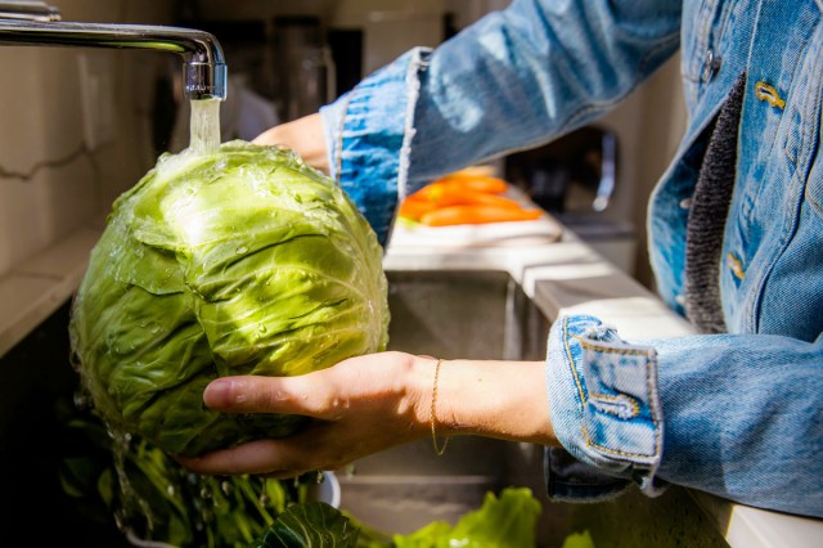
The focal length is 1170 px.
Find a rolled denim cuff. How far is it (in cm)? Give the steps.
Position in the image: (377, 138)
Edge pixels: (379, 241), (397, 58)
Size in pixels = sqrt((397 - 379)**2 + (241 - 58)**2) = 184 px
Real size ~ 12.6 cm
Distance = focal length * real size / size in pixels = 1170 * 12.6 / 184 = 80.1 cm
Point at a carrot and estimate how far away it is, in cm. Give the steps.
Position in the image: (476, 215)
Edge pixels: (421, 218), (540, 214)
Size in pixels = sqrt((540 - 421)**2 + (218 - 214)**2) = 119 px
Real size ~ 11.9 cm
Distance = focal length * real size / size in pixels = 1170 * 11.9 / 119 = 117.0 cm
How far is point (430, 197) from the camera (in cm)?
126.0
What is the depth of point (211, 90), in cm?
62.2
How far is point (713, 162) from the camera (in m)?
0.726
